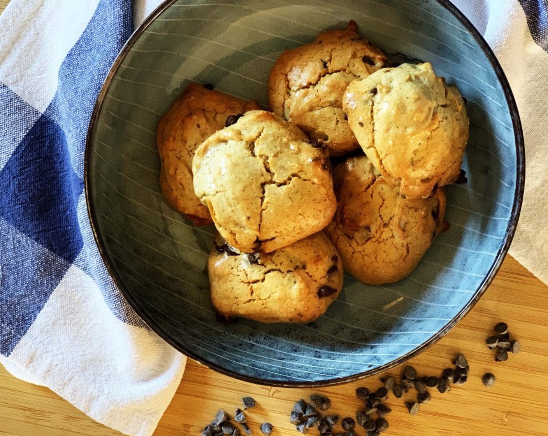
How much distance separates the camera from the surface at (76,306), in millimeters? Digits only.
428
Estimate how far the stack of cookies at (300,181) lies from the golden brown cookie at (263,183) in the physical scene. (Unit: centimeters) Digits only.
1.6
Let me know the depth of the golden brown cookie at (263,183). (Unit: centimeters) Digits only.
36.4
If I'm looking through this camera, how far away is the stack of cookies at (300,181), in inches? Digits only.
14.3
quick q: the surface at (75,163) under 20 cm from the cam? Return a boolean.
False
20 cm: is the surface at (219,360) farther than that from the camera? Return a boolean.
True
